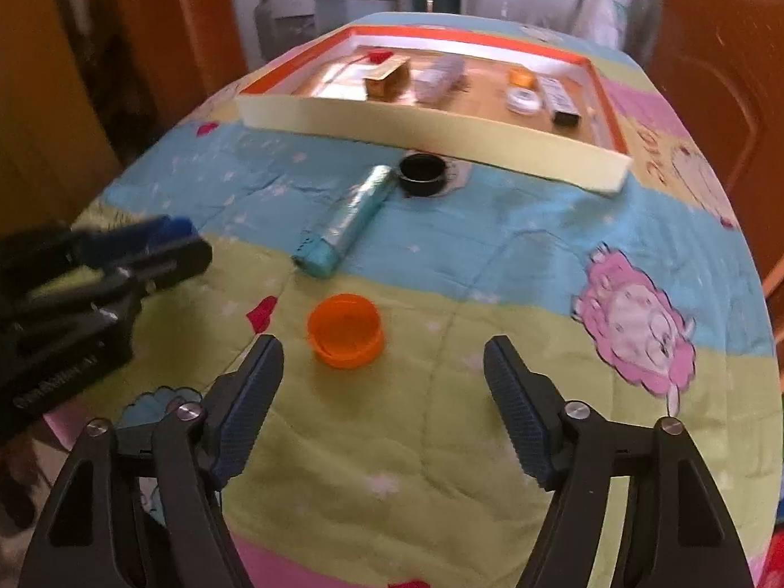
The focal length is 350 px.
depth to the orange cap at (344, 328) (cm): 14.0
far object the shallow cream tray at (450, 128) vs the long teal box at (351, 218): shallow cream tray
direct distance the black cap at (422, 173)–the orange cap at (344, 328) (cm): 10.9
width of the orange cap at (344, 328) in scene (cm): 3.1
